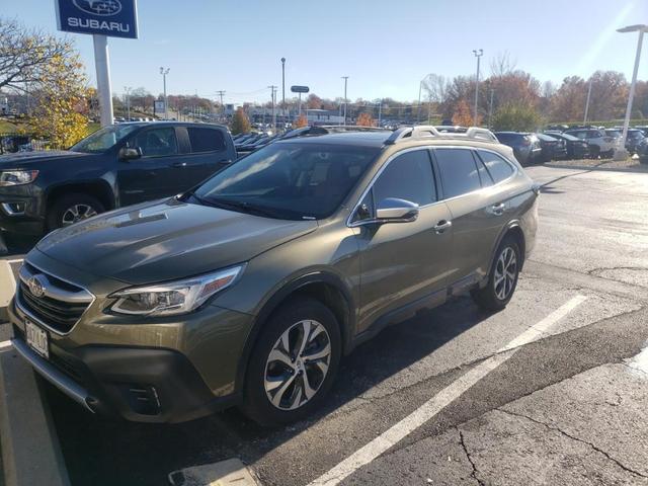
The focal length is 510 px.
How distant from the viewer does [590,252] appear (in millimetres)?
7641

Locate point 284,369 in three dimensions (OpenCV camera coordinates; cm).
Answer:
(-23, 74, 298)

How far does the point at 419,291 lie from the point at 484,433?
3.91 ft

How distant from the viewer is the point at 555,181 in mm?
17781

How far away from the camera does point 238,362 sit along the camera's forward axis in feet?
8.76

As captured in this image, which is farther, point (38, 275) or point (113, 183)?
point (113, 183)

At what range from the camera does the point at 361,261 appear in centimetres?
331

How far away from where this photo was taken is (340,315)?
3281 millimetres

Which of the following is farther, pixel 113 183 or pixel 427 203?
pixel 113 183

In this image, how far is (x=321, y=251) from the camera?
3066 millimetres

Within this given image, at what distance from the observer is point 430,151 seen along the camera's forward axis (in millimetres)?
4219

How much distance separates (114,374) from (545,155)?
25661 mm

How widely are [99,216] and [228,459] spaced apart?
1.96 meters

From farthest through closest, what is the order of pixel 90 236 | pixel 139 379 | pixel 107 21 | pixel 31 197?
pixel 107 21, pixel 31 197, pixel 90 236, pixel 139 379

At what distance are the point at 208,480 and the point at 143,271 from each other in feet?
3.58

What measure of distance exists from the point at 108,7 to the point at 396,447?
43.6 feet

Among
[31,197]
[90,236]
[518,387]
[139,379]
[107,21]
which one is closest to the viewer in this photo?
[139,379]

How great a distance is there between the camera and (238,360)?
2666 millimetres

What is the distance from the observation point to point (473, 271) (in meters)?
4.58

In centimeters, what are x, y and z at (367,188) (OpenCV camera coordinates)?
(30, -37, 352)

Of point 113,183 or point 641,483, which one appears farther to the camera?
point 113,183

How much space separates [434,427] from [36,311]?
2388 millimetres

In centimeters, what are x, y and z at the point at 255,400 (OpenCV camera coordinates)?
(-38, 86, 280)
